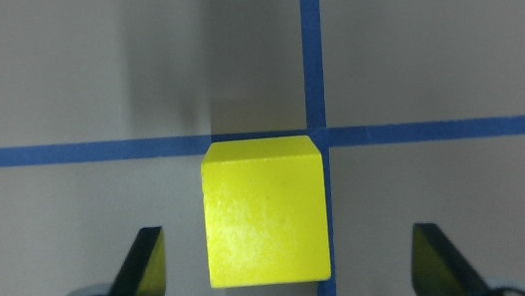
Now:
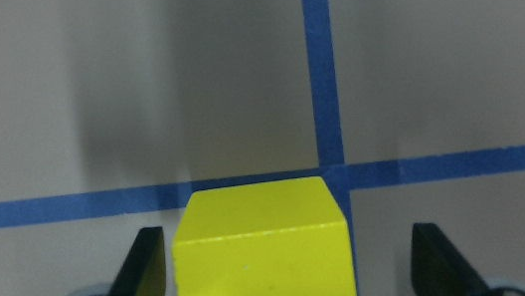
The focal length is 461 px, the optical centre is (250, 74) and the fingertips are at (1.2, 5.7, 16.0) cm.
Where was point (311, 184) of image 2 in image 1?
[300, 139]
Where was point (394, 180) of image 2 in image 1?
[362, 141]
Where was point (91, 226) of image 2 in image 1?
[134, 165]
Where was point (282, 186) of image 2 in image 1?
[279, 141]
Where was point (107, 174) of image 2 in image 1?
[148, 126]
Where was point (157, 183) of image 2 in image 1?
[185, 135]
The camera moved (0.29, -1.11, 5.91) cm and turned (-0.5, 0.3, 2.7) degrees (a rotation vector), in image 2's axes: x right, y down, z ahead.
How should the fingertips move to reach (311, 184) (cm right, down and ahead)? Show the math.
In image 1: (300, 139)
Lens distortion: small
Corrected for the turn = (300, 139) rotated by (0.5, -0.3, -2.7) degrees = (300, 133)
Shift in y = 133 - 184 = -51 px
Pixels from centre = 133 - 74 = 59 px
Depth = (focal length × move down - pixels from centre × move ahead) / shift = (461 × (-1.11) - 59 × 5.91) / (-51) = (-511.71 - 348.69) / (-51) = -860.4 / (-51) = 16.9 cm
Right of the camera = (x - centre x) × depth / focal length = (311 - 250) × 16.9 / 461 = 2.2 cm
Down from the camera = (y - centre y) × depth / focal length = (184 - 74) × 16.9 / 461 = 4.0 cm
Offset = (right, down, depth) - fingertips = (2.2, 4.0, 16.9) - (1.2, 5.7, 16.0) = (1.0, -1.7, 0.9) cm
Between the fingers? maybe
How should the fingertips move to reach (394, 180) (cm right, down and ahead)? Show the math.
In image 1: (362, 141)
Lens distortion: small
Corrected for the turn = (362, 141) rotated by (0.5, -0.3, -2.7) degrees = (362, 132)
Shift in y = 132 - 180 = -48 px
Pixels from centre = 132 - 74 = 58 px
Depth = (focal length × move down - pixels from centre × move ahead) / shift = (461 × (-1.11) - 58 × 5.91) / (-48) = (-511.71 - 342.78) / (-48) = -854.49 / (-48) = 17.8 cm
Right of the camera = (x - centre x) × depth / focal length = (394 - 250) × 17.8 / 461 = 5.6 cm
Down from the camera = (y - centre y) × depth / focal length = (180 - 74) × 17.8 / 461 = 4.1 cm
Offset = (right, down, depth) - fingertips = (5.6, 4.1, 17.8) - (1.2, 5.7, 16.0) = (4.4, -1.6, 1.8) cm
Between the fingers? no
